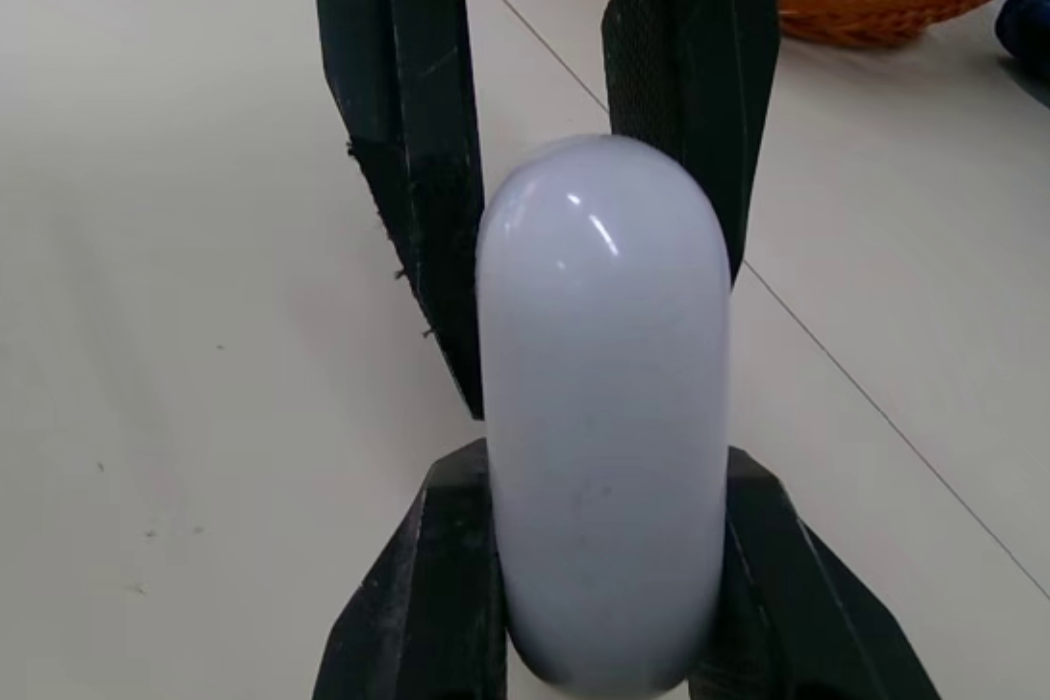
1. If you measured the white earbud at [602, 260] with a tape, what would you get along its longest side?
close to 52 mm
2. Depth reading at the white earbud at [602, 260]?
It's roughly 63 mm from the lens.
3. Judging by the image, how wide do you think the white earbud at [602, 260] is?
Somewhere near 22 mm.
